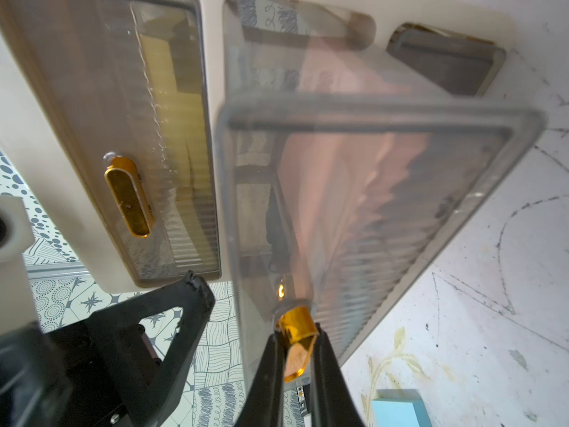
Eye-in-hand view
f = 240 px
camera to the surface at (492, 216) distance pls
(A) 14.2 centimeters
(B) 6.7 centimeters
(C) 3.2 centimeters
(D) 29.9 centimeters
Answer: A
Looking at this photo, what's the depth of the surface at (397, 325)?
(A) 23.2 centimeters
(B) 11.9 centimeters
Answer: A
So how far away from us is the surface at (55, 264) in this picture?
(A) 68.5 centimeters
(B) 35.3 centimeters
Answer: A
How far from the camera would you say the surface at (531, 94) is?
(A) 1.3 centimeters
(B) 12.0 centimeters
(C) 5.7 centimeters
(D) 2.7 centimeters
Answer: B
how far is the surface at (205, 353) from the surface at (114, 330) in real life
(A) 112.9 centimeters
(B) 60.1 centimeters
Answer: B
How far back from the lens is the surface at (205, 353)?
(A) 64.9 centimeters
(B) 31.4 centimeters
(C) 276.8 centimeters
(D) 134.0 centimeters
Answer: A
